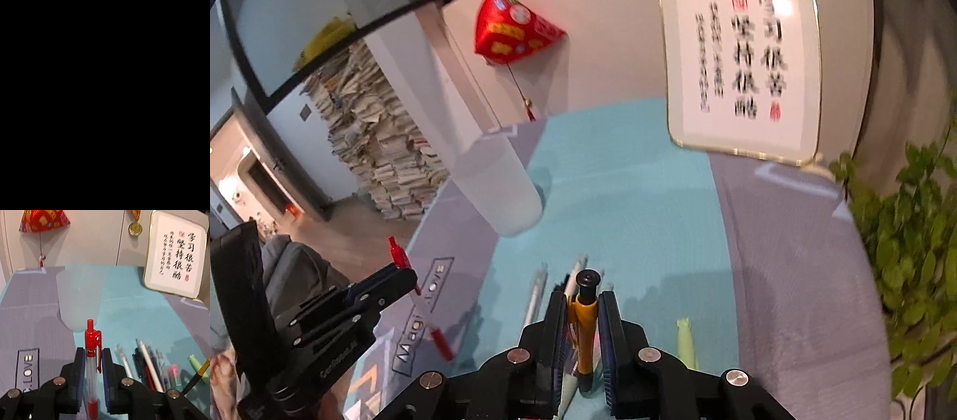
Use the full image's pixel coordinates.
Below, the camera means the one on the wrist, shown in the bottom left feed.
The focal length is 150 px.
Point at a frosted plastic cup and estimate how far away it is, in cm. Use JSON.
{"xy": [78, 299], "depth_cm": 22.3}
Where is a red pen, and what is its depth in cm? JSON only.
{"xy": [92, 370], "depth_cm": 12.2}
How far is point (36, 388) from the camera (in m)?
0.19
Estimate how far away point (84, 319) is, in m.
0.26
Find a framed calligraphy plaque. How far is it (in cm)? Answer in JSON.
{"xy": [175, 253], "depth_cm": 35.9}
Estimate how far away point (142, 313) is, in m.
0.33
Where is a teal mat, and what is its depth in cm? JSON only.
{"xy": [143, 314], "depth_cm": 32.3}
